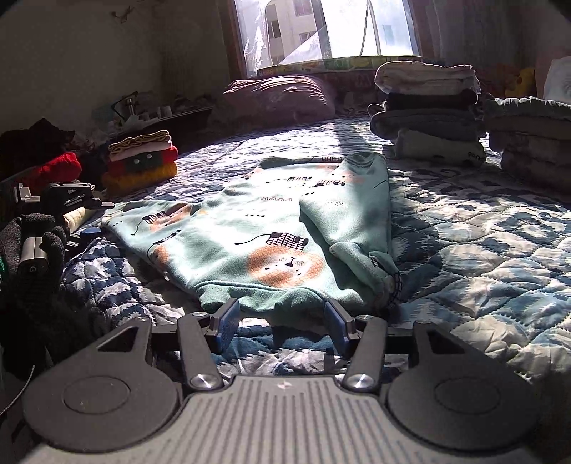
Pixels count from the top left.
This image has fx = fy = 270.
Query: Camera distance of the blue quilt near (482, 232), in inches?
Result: 8.5 in.
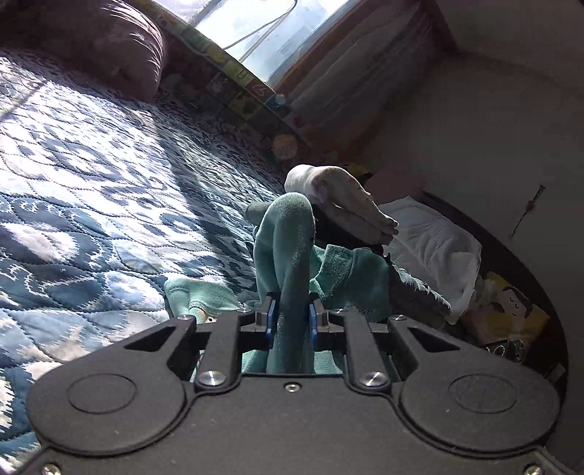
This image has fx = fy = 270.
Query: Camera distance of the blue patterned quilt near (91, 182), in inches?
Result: 10.7 in.
